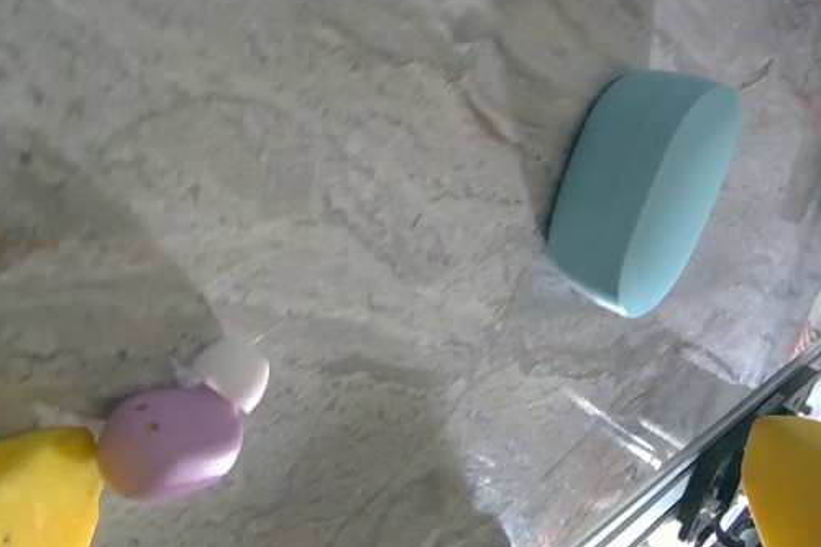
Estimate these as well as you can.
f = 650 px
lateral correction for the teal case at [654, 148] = Right.
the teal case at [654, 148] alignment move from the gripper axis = 2.0 inches to the right and 1.0 inches up.
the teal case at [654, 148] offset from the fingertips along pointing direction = 2.5 inches.
